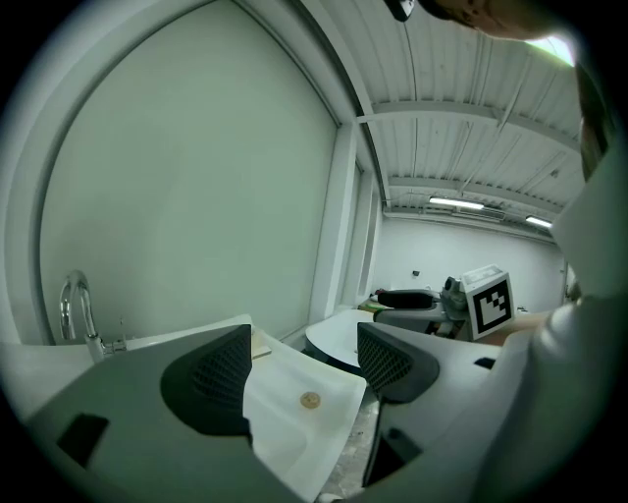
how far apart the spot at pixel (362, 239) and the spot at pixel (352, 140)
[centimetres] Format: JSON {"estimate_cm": 131.3}
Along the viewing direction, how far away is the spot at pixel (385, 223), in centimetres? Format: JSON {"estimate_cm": 386.7}
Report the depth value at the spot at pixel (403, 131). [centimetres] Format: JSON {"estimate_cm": 138.9}
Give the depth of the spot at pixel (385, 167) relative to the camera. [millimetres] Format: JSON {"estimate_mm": 2022}
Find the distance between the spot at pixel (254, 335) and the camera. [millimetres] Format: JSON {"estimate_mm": 481}
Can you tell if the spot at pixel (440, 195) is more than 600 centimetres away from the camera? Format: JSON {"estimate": false}
